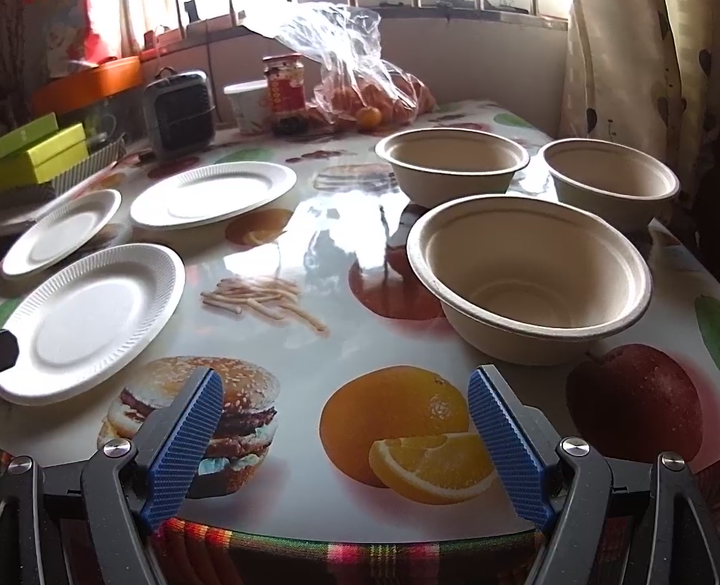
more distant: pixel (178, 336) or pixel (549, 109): pixel (549, 109)
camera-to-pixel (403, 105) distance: 55cm
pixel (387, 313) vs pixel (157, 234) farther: pixel (157, 234)
